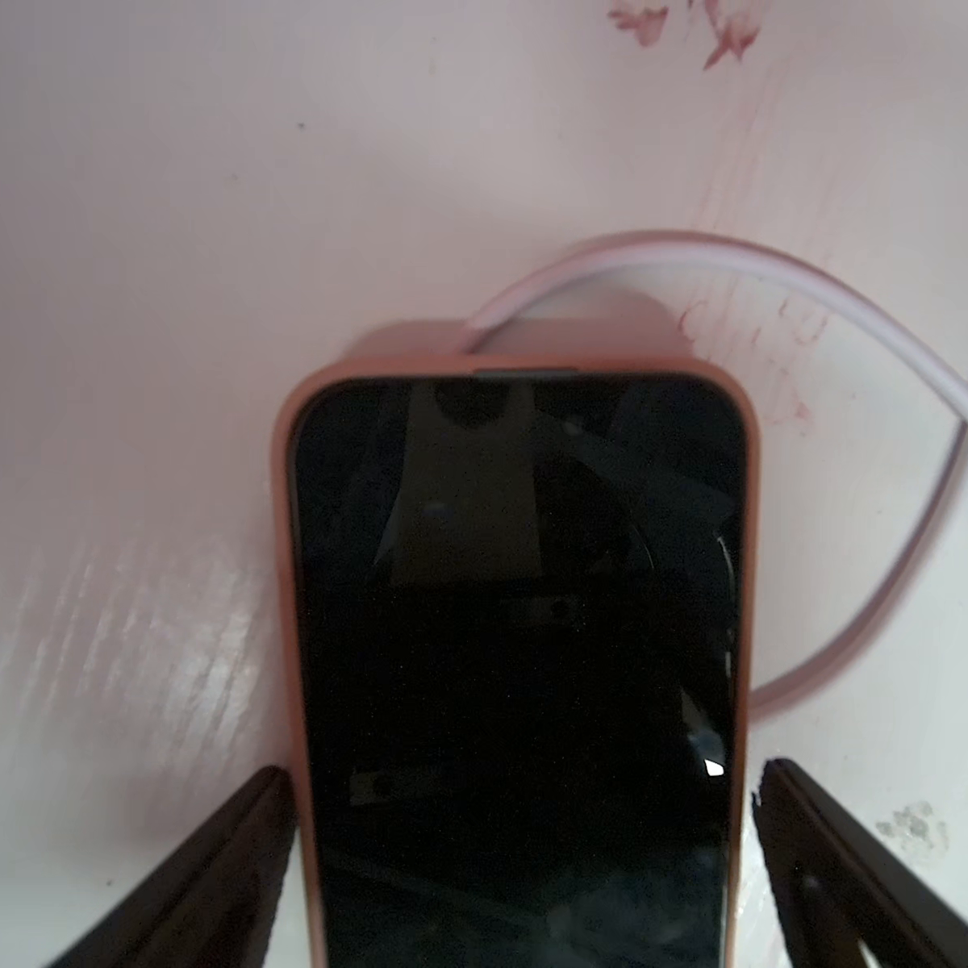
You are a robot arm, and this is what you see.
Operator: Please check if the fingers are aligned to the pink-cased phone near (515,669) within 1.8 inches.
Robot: yep
